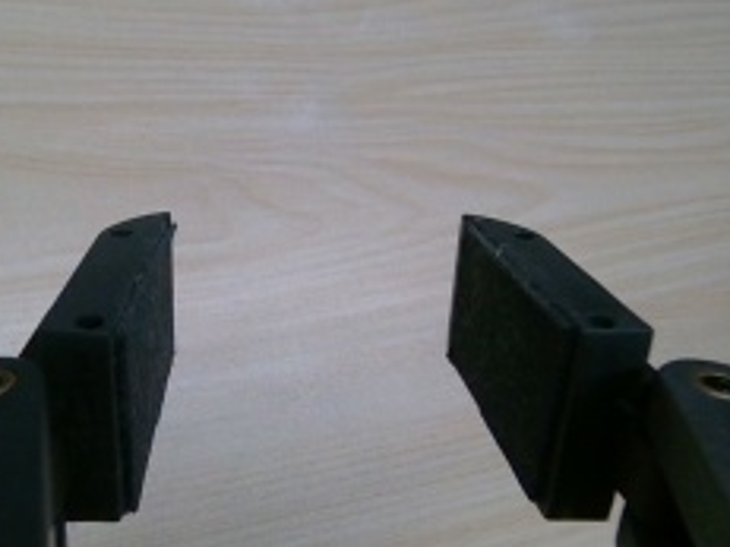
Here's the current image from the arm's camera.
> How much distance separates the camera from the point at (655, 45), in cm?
36.9 cm.
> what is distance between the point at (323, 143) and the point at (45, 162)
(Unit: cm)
9.6 cm.
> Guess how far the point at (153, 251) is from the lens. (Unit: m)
0.096 m.
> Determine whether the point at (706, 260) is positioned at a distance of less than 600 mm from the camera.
Yes.
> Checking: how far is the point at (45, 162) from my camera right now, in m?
0.200 m.
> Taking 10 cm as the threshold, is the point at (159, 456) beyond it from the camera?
Yes.
